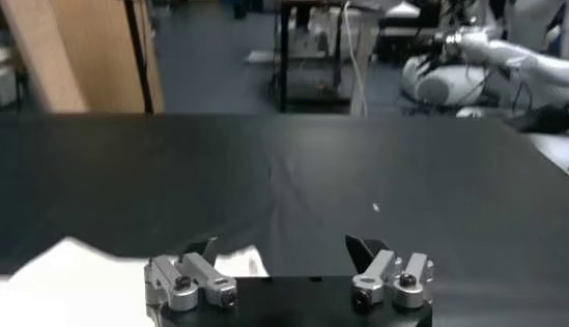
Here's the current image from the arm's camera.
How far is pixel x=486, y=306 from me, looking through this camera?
0.276 metres

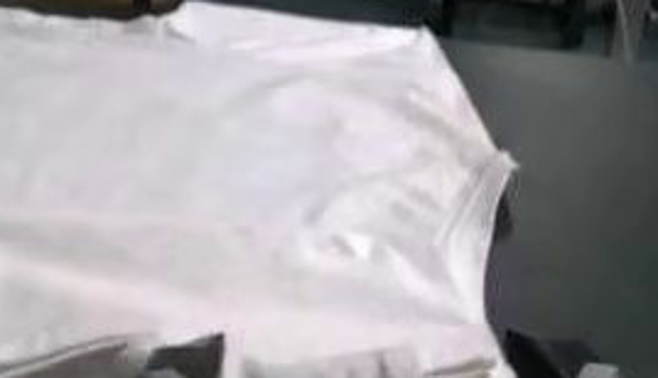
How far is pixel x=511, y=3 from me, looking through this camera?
3.512 metres

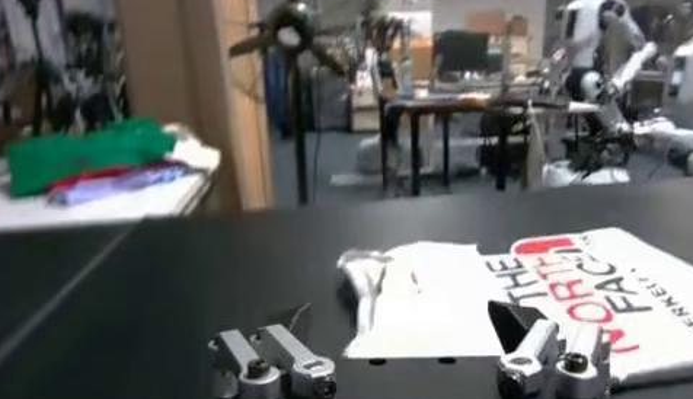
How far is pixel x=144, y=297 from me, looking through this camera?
0.488 metres

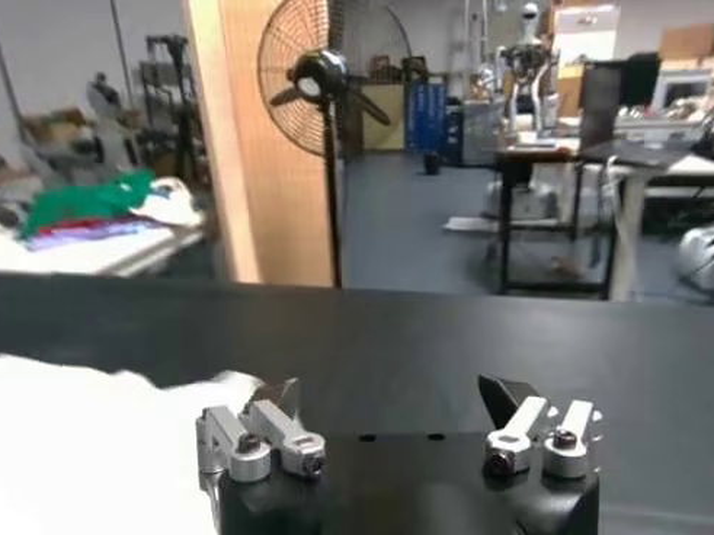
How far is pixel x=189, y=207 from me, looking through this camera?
1.134 metres

